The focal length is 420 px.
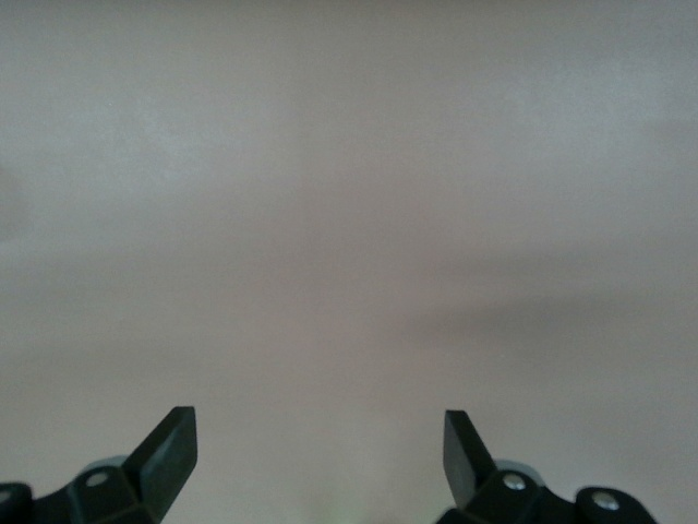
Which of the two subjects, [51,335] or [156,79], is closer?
[156,79]

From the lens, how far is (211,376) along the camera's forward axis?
61.7 centimetres

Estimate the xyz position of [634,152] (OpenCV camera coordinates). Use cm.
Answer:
(38.2, -15.1, 56.5)

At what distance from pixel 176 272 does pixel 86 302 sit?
138mm

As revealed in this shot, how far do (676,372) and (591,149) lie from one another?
36.3cm

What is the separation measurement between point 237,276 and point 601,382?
0.559 metres

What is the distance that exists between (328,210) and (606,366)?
1.545ft

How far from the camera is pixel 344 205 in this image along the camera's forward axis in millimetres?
572

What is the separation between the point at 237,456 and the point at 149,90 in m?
0.537

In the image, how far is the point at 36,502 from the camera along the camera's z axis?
0.103 metres

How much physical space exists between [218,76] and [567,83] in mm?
453

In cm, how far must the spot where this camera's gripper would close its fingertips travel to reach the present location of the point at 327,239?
42.7

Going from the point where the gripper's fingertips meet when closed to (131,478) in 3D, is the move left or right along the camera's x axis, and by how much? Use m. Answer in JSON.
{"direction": "left", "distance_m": 0.049}

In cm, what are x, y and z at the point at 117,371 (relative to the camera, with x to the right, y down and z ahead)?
(-34.3, 15.8, 61.3)

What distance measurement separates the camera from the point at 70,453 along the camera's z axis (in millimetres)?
638

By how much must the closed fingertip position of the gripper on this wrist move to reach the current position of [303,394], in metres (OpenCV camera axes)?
(-0.060, 0.134, 0.461)

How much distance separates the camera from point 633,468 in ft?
2.151

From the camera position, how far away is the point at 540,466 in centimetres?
65.3

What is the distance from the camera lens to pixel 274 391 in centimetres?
62.3

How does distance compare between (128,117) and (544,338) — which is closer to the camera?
(128,117)

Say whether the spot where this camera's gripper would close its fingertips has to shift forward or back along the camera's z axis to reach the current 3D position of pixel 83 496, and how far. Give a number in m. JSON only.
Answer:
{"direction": "back", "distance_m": 0.065}

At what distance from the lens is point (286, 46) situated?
1.745 ft

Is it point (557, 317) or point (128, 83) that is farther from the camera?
point (557, 317)

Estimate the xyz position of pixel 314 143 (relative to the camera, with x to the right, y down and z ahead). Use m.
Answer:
(-0.049, -0.158, 0.555)

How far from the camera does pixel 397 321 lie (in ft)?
1.985
